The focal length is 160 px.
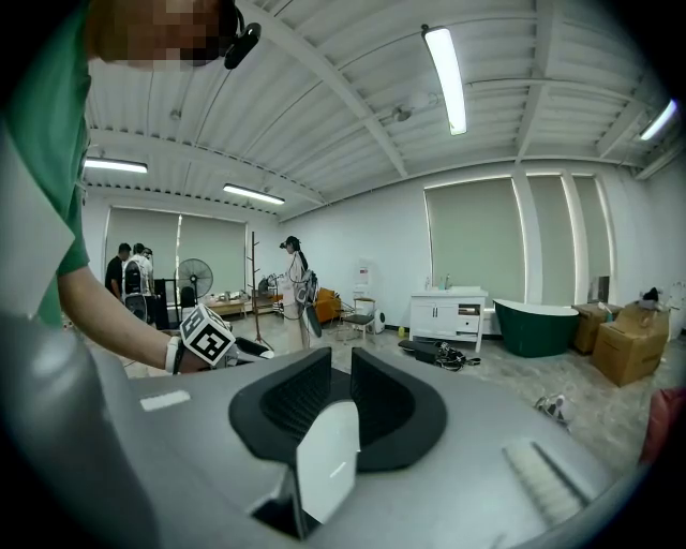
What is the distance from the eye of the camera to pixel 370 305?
2.705 meters

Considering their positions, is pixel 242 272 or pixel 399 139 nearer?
pixel 399 139

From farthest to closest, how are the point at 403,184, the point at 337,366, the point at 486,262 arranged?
the point at 403,184, the point at 486,262, the point at 337,366

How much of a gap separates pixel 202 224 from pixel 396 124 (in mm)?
4266

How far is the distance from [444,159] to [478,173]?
24.68 inches

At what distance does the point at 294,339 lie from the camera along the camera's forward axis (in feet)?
6.109

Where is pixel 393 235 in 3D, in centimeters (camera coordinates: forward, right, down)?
(275.5, 96.8, -60.4)

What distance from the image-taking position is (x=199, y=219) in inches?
119.12

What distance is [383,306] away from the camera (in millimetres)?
2822

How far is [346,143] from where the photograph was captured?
1.901 meters

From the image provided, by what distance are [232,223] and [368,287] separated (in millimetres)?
3650

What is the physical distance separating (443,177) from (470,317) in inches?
87.69

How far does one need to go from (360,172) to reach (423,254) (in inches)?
70.87

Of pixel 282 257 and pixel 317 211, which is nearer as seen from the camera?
pixel 317 211

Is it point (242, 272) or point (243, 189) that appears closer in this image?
point (243, 189)

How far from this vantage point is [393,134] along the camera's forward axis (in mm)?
1697

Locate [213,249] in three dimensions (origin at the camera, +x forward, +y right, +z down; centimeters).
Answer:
(330.4, -299.6, -48.2)

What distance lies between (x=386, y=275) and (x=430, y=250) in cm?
85.4

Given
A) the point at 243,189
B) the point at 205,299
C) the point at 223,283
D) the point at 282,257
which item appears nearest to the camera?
the point at 243,189

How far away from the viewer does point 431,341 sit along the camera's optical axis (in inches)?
74.98

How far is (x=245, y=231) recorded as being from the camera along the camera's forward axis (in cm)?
385.6

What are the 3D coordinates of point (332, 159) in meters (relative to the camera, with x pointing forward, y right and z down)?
(2.254, -0.099, -1.726)

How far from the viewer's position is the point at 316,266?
3802 mm
